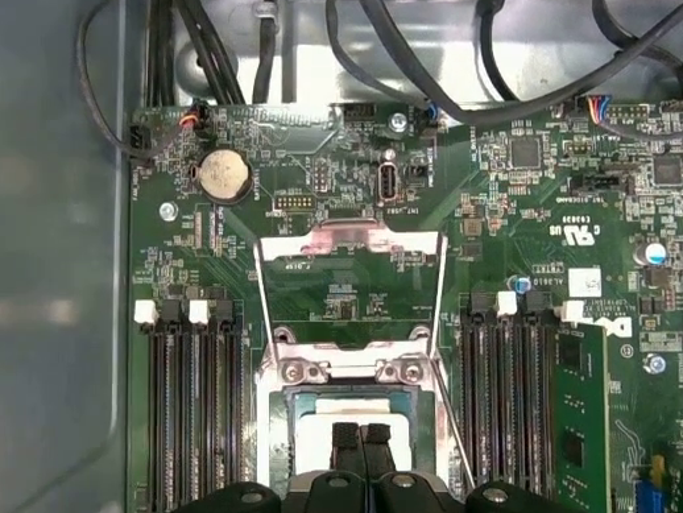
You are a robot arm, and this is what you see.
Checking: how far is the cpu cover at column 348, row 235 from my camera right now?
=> 21.1 centimetres
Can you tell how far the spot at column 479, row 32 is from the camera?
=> 22.8 centimetres
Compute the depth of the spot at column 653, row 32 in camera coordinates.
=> 19.7 centimetres
